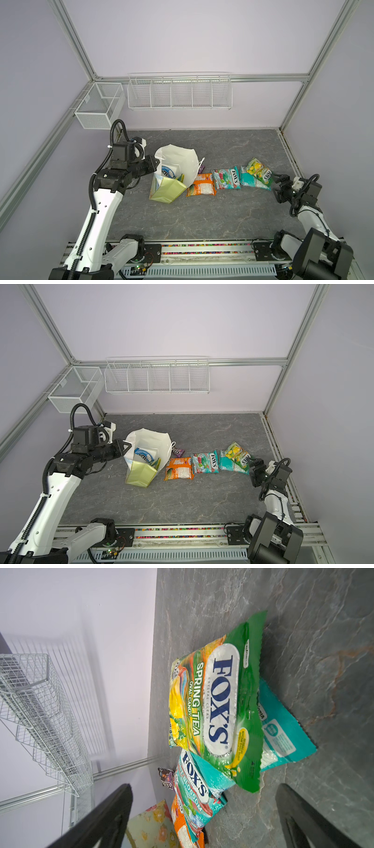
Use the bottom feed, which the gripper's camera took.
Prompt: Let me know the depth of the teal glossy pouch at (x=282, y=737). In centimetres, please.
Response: 12.6

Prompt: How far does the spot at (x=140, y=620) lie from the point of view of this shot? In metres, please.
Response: 0.465

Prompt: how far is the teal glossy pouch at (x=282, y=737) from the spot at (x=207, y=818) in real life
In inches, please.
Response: 8.0

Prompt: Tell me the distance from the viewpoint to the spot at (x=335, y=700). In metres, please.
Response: 0.096

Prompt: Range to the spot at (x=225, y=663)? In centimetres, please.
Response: 14.3

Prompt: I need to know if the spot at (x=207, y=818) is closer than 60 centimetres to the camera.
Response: yes

